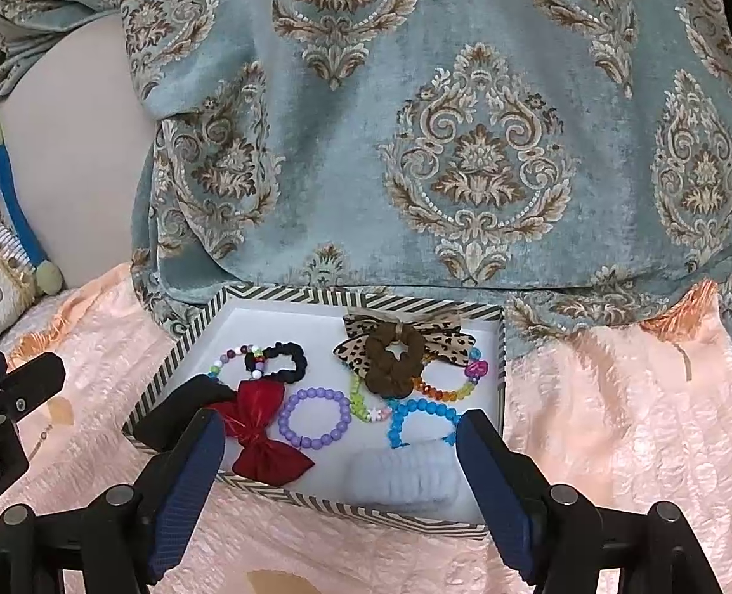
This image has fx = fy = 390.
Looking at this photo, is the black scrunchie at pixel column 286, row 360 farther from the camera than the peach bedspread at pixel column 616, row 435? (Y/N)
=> Y.
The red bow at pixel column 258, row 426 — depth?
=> Approximately 31.8 centimeters.
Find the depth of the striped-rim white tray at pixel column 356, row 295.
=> Approximately 42.4 centimeters.
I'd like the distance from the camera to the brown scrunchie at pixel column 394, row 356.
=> Approximately 36.3 centimeters.
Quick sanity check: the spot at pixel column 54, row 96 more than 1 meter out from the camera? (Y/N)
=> N.
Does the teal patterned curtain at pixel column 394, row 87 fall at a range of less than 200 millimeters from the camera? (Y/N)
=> N.
